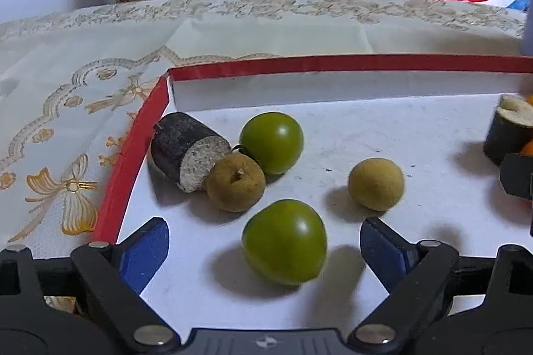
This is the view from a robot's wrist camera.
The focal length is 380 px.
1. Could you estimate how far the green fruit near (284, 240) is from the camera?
5.4 in
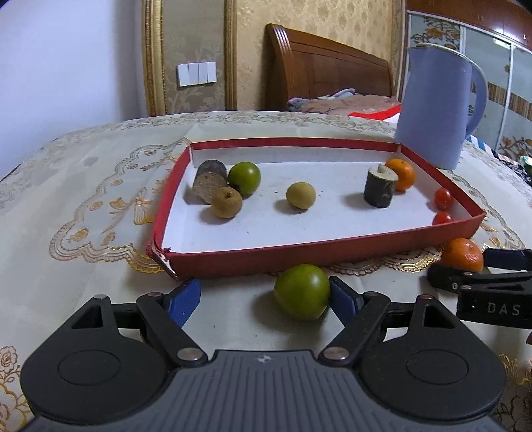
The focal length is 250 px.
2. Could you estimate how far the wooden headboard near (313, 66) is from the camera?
46.9 in
